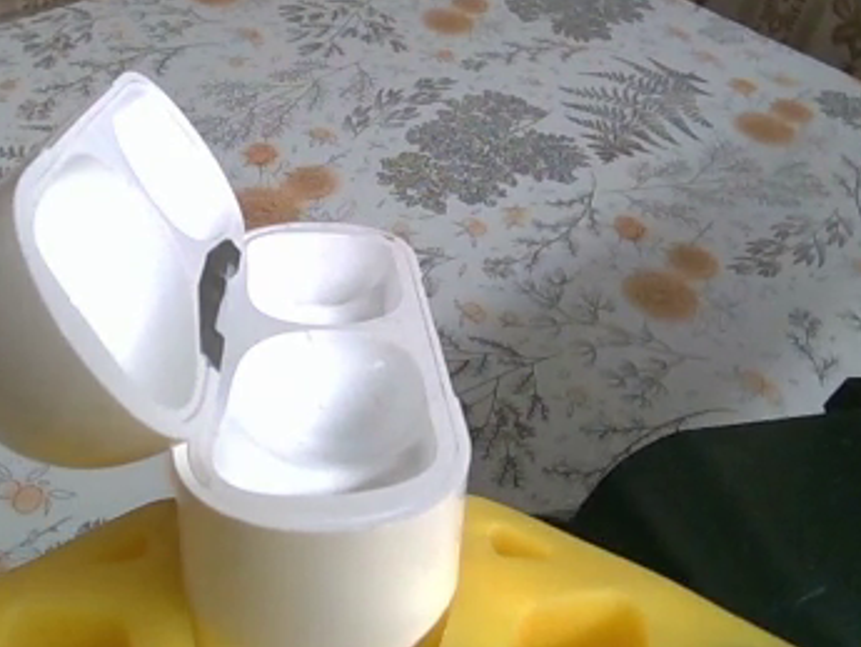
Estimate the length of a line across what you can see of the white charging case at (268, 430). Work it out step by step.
True size ≈ 4.3 cm
Endpoints: (45, 151), (431, 635)
Size in pixels = sqrt((431 - 45)^2 + (635 - 151)^2) = 619 px
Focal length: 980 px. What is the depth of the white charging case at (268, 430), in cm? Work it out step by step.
Distance from the camera = focal length * true size / size in pixels = 980 * 4.3 / 619 = 6.8 cm
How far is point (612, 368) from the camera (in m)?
0.476
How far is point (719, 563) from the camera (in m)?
0.112
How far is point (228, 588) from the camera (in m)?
0.064
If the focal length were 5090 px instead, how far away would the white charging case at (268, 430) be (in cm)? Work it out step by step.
Distance from the camera = focal length * true size / size in pixels = 5090 * 4.3 / 619 = 35.4 cm
